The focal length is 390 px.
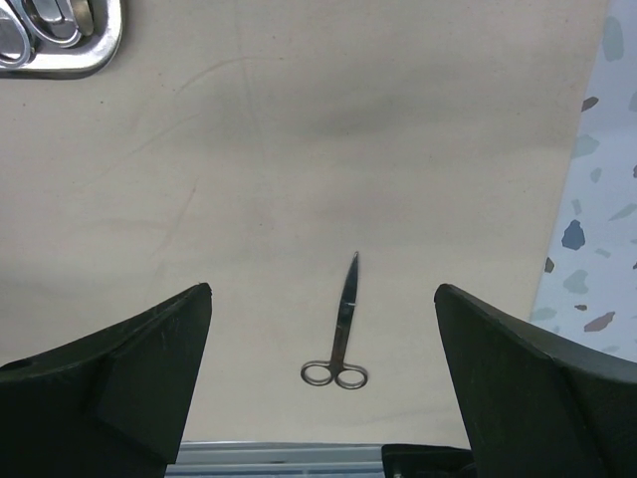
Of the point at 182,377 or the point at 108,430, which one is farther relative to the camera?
the point at 182,377

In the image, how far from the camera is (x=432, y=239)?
228 mm

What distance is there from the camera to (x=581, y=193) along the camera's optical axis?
0.683 feet

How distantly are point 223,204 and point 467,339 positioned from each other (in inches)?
6.07

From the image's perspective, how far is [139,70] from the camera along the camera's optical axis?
0.181 m

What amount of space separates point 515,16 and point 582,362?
5.88 inches

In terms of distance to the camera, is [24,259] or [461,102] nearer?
[461,102]

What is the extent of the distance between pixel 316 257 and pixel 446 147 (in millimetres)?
98

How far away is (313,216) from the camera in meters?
0.223

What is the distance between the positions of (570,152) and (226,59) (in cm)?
17.2

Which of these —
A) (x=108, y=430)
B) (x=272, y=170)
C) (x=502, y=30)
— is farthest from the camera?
(x=272, y=170)

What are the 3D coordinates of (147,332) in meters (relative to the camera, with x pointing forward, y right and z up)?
(0.096, -0.044, -0.021)

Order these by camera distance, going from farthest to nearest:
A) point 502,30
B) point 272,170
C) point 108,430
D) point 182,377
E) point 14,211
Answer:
point 14,211
point 272,170
point 502,30
point 182,377
point 108,430

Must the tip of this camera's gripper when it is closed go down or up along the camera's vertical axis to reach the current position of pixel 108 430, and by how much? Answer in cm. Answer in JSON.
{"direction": "down", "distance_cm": 2.0}

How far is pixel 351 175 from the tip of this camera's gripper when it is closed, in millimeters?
81

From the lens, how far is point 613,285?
0.799 ft

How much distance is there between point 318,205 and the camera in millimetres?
219

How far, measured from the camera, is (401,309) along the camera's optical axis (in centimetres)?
26.3

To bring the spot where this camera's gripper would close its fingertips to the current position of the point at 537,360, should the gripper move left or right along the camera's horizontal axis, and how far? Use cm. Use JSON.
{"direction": "right", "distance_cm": 4.4}

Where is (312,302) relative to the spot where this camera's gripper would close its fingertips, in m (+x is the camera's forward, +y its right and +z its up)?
(0.114, -0.008, -0.020)

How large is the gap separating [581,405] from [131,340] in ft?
0.299

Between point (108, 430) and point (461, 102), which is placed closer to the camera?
point (108, 430)

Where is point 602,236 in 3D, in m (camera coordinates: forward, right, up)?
(0.223, 0.159, 0.005)

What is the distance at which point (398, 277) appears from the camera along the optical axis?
0.246 meters

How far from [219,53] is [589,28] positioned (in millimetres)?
159

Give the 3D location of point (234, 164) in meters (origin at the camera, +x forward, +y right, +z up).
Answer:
(0.207, -0.049, 0.042)

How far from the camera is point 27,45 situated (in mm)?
174
